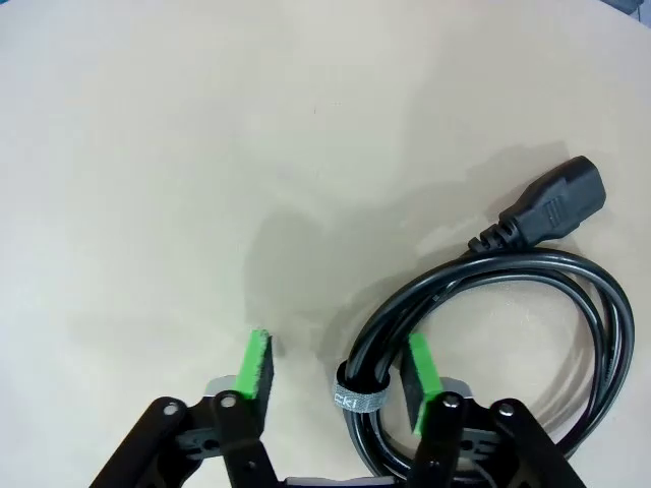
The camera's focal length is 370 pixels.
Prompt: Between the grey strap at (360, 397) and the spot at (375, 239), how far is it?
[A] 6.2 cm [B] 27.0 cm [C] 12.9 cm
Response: [A] 6.2 cm

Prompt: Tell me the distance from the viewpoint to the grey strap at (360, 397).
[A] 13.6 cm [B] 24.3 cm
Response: [A] 13.6 cm

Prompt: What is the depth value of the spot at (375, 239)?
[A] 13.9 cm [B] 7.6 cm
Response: [A] 13.9 cm

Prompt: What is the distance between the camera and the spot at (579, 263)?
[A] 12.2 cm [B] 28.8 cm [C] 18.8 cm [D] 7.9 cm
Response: [A] 12.2 cm

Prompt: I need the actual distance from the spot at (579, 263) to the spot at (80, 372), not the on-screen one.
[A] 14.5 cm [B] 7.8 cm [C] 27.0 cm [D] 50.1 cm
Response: [C] 27.0 cm

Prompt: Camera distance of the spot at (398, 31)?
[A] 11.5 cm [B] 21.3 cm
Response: [A] 11.5 cm

